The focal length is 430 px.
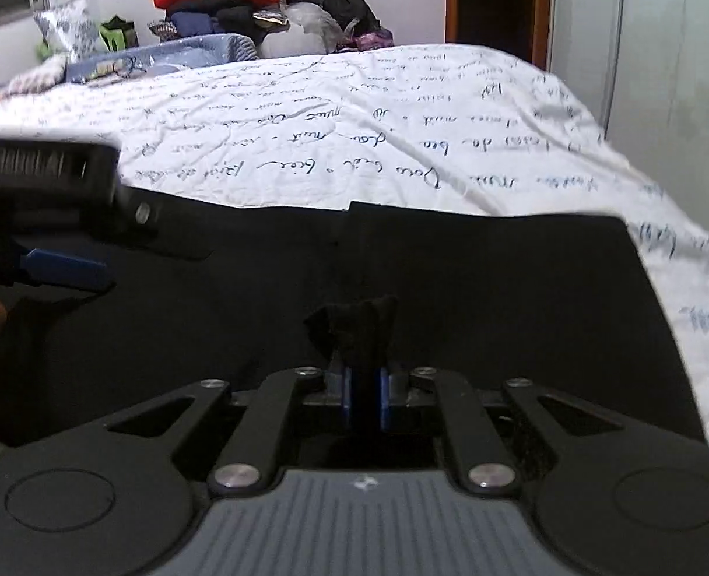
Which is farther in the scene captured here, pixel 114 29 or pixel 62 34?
pixel 114 29

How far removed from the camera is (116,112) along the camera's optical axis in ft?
1.823

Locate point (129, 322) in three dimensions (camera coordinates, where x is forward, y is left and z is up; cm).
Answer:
(17.6, 10.1, -1.7)

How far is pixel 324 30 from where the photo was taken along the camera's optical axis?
2105mm

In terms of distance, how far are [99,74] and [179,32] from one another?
0.852 m

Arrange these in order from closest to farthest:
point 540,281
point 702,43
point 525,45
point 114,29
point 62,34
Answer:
point 540,281 → point 702,43 → point 62,34 → point 114,29 → point 525,45

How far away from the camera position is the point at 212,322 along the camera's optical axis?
0.175 m

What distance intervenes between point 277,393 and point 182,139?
400 millimetres

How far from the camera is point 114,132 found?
45.9 centimetres

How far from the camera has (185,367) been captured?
15.7 centimetres

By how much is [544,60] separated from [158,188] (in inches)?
65.76

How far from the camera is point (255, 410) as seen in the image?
0.080 meters

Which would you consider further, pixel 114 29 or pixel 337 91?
pixel 114 29

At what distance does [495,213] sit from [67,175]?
0.694 ft

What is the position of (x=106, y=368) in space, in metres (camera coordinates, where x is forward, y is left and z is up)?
(0.155, 0.100, -0.035)

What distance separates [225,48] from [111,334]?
4.480 feet

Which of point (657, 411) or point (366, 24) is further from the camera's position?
point (366, 24)

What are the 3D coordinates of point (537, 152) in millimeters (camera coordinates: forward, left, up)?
(296, -139, 101)

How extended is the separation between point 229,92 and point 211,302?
0.474m

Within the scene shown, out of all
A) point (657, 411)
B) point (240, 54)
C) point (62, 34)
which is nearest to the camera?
point (657, 411)

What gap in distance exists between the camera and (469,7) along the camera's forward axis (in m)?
2.484

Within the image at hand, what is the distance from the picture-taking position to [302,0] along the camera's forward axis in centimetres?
214.5

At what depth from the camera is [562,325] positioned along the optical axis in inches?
6.07
